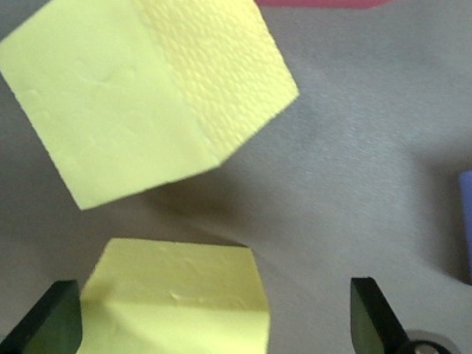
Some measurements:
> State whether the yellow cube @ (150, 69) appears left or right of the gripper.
left
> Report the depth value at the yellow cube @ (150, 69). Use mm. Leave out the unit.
119
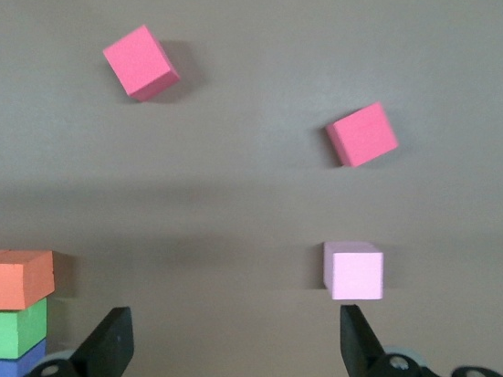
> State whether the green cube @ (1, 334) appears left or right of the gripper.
left
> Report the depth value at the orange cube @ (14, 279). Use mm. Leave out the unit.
432
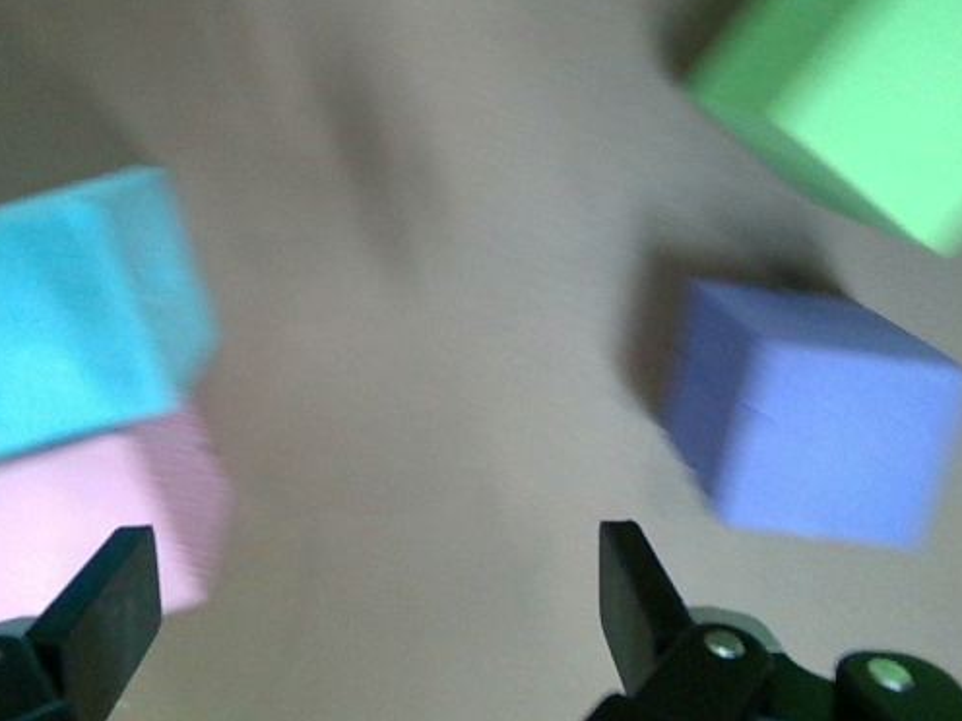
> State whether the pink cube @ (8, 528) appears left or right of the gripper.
left
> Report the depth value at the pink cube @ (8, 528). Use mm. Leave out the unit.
210
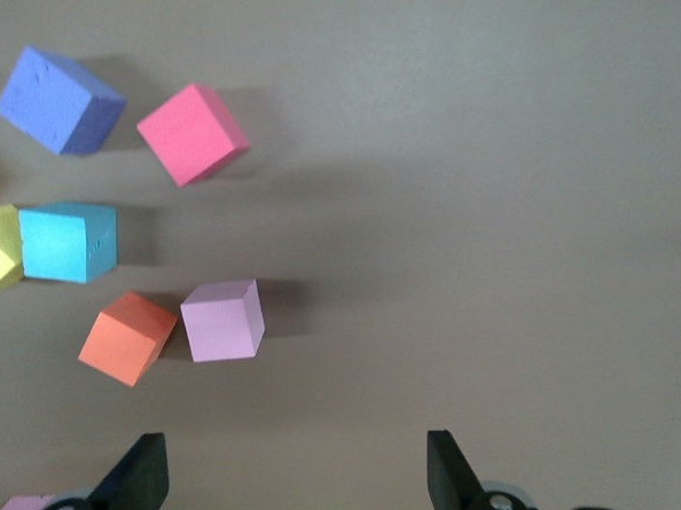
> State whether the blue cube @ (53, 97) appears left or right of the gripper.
left
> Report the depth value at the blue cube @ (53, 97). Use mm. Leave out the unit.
350
